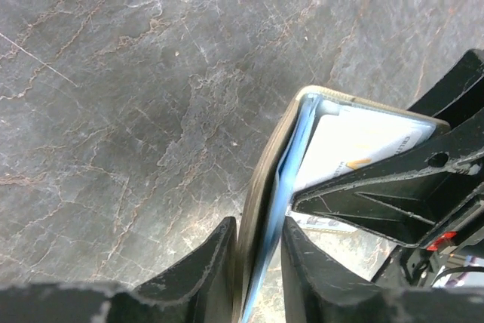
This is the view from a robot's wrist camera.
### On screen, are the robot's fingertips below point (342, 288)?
no

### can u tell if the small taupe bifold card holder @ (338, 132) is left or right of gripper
right

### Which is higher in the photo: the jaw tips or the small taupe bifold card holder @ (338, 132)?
the small taupe bifold card holder @ (338, 132)

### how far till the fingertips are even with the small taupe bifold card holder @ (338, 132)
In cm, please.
3.7 centimetres

